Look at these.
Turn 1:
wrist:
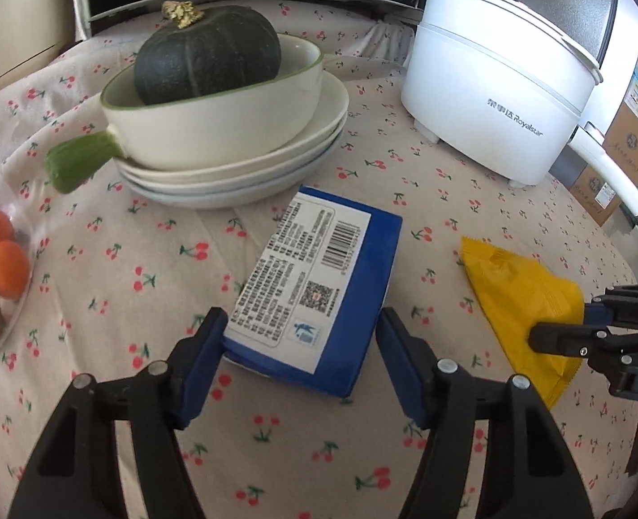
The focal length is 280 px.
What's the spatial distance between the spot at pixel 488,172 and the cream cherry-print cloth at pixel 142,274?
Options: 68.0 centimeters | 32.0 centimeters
32.0 centimeters
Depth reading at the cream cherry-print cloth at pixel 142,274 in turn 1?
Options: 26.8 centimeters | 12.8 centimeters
12.8 centimeters
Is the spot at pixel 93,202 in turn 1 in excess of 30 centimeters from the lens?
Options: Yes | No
No
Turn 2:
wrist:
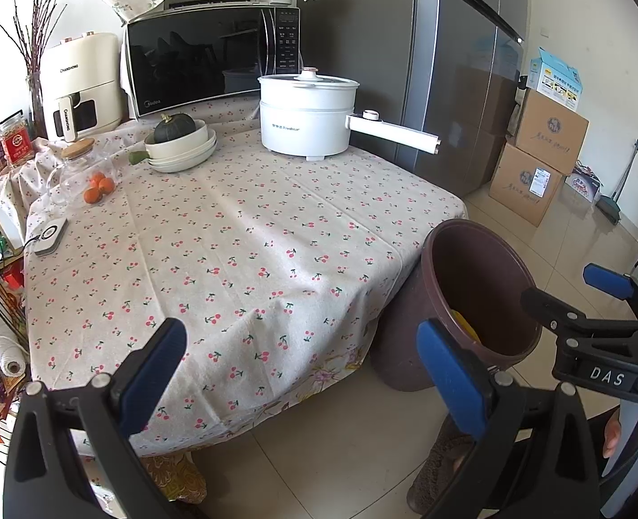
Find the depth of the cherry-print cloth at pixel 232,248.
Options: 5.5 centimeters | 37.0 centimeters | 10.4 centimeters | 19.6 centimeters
37.0 centimeters
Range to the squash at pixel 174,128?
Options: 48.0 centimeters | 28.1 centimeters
48.0 centimeters
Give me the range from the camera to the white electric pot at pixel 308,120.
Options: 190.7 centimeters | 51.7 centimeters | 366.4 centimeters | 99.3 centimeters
51.7 centimeters
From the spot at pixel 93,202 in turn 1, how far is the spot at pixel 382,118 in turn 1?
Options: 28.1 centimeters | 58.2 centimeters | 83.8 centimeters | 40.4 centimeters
28.1 centimeters
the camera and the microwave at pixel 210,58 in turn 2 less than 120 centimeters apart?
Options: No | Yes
Yes
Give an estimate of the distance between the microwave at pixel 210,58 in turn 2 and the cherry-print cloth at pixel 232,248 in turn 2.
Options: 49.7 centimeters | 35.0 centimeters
49.7 centimeters
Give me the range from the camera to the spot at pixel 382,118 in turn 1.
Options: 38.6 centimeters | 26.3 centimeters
26.3 centimeters
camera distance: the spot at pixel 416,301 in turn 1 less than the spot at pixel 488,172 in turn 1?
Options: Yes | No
Yes
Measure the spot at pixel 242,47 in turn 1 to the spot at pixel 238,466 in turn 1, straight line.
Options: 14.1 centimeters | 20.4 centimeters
20.4 centimeters
